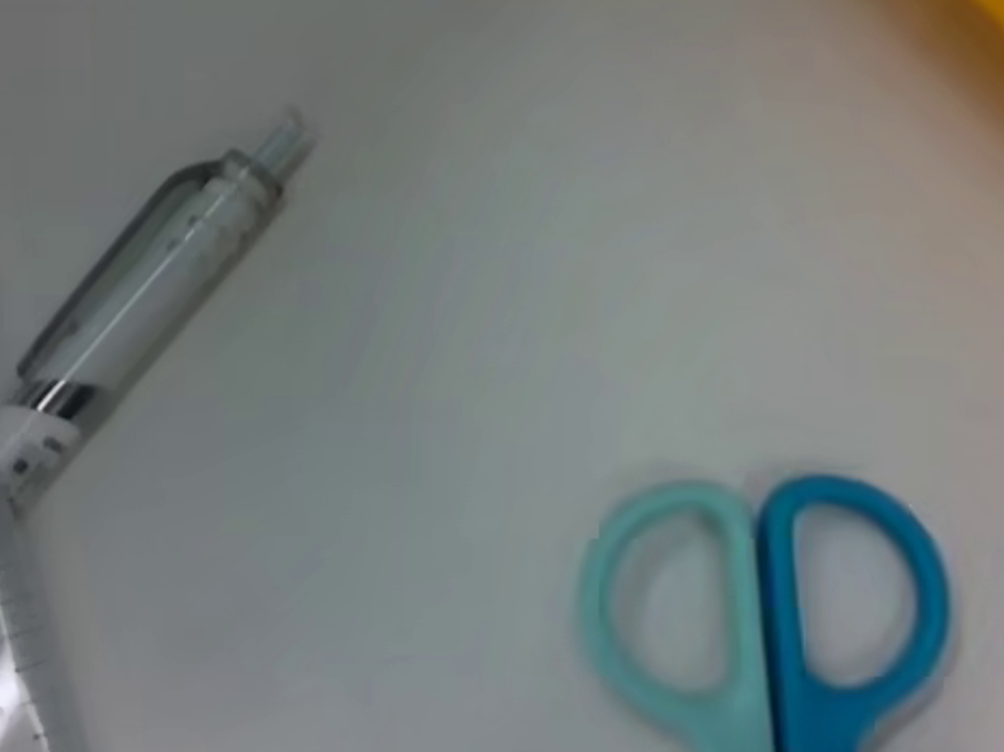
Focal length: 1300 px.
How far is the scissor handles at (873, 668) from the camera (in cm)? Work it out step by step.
True size ≈ 2.3 cm
Endpoints: (774, 677), (935, 663)
Apparent size = √((935 − 774)² + (677 − 663)²) = 162 px
Distance = focal length × true size ÷ apparent size = 1300 × 2.3 ÷ 162 = 18.5 cm
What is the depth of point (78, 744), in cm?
19.3
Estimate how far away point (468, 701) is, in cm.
19.2
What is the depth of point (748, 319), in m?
0.202
